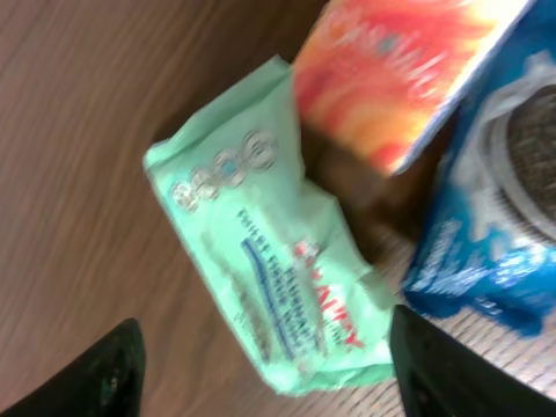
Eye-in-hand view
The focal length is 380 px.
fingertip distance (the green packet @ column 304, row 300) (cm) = 5
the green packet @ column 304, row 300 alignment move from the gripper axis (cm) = 2 to the right and 2 down
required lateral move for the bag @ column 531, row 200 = right
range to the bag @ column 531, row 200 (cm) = 11
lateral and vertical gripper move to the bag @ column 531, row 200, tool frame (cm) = 8 to the right and 3 up
